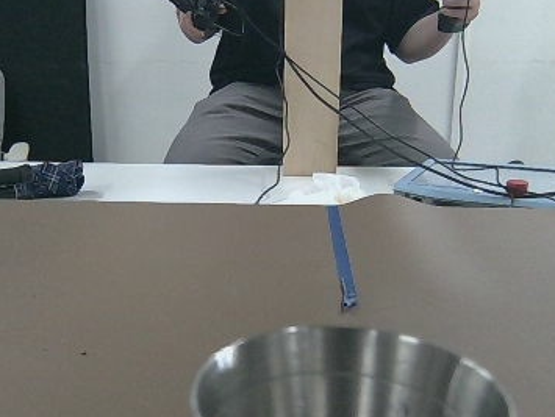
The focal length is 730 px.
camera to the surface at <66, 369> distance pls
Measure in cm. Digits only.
36.1
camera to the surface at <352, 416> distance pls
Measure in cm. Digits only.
13.3
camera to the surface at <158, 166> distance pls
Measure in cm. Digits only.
136.4
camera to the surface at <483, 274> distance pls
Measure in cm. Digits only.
51.0
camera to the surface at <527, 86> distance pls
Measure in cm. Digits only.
254.8
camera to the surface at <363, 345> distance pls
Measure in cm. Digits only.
13.3
